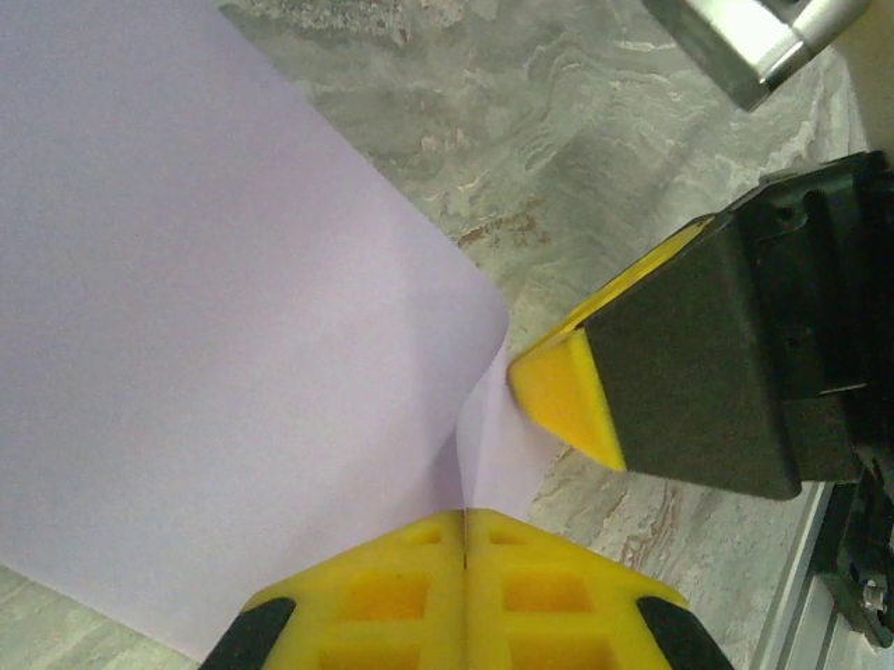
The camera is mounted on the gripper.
In its own frame, the gripper should go toward the paper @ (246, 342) by 4.7 cm left and 1.9 cm up.
The camera is separated from the paper by 11.9 cm.
